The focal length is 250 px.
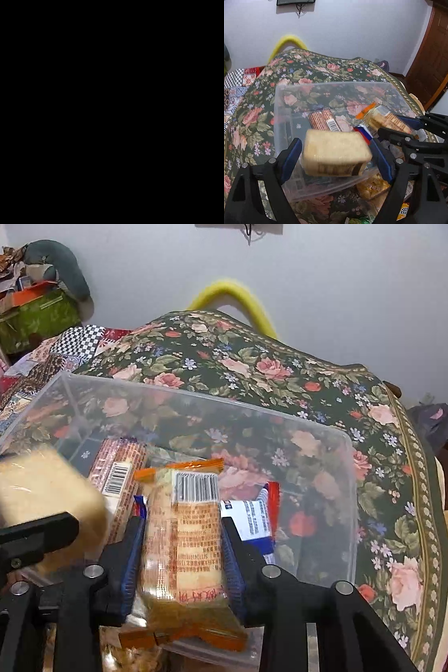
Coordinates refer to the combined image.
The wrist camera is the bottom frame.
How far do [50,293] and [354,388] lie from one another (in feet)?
5.194

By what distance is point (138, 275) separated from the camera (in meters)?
1.087

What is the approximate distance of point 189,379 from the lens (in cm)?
32.2

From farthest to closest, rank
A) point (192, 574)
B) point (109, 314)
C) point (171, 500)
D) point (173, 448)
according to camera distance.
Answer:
point (109, 314) → point (173, 448) → point (171, 500) → point (192, 574)

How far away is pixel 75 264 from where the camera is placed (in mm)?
977

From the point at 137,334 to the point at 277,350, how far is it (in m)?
0.280

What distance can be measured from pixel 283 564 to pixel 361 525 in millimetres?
105

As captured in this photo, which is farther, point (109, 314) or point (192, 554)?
point (109, 314)

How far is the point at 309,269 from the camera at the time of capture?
0.902 metres

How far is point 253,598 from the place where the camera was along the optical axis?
0.224 ft

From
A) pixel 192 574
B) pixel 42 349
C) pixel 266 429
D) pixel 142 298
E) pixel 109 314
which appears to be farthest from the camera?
pixel 109 314

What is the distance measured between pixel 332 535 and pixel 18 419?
24.1 cm

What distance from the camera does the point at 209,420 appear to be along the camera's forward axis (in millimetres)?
194

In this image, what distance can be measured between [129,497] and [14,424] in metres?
0.112

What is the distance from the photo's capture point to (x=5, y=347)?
102.7 centimetres

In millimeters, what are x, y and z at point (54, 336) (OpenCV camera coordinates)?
(-986, -714, 1140)

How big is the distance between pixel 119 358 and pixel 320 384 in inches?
13.70

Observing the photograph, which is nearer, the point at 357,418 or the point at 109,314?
the point at 357,418

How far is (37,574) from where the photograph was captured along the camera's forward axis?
92 mm

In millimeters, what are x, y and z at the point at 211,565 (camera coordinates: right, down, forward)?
(-4, 47, 93)

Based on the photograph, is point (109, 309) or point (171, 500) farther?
point (109, 309)

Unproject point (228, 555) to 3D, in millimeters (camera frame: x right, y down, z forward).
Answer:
(3, 41, 89)

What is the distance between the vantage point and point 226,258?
96.0cm
